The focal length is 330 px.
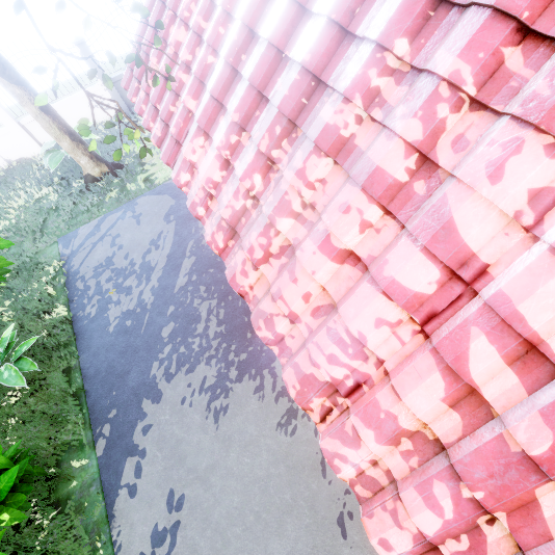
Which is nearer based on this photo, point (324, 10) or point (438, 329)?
point (438, 329)

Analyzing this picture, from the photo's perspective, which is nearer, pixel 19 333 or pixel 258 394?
pixel 258 394

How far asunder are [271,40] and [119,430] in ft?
22.7

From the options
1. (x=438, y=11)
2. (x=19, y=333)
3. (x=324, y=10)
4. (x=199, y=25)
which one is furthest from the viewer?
(x=19, y=333)

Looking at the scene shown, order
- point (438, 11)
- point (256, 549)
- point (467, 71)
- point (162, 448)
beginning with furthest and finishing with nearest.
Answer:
point (162, 448), point (256, 549), point (438, 11), point (467, 71)

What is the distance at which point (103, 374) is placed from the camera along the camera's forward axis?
286 inches

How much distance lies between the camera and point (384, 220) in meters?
2.40

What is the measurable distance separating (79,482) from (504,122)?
808 centimetres

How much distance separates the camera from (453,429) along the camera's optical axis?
6.57 ft

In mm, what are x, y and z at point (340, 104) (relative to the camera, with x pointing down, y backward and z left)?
(-1391, -2618, -510)

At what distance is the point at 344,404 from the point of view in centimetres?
262

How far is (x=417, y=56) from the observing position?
2228mm

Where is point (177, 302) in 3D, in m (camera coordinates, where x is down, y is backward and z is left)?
(0.58, -7.77, 2.28)

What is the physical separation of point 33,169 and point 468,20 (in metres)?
13.7

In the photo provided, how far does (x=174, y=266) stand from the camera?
833 centimetres

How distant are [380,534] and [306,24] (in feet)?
13.8

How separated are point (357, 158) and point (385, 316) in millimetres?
1245

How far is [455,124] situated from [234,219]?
7.59 ft

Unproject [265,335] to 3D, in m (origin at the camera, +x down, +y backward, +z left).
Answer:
(0.55, -3.19, 0.11)

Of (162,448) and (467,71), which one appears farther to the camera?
(162,448)

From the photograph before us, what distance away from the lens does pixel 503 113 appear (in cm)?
184

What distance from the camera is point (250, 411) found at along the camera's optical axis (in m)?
6.20

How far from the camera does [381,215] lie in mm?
2412
